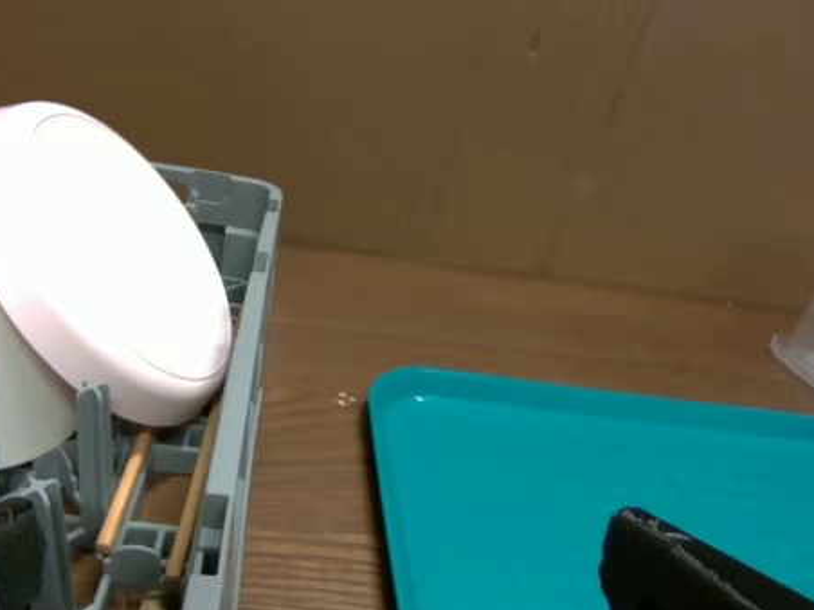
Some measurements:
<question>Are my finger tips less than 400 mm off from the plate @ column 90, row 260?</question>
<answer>Yes.</answer>
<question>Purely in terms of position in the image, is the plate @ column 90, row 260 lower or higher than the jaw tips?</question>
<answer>Higher.</answer>
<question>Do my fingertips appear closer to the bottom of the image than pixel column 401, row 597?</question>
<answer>No.</answer>
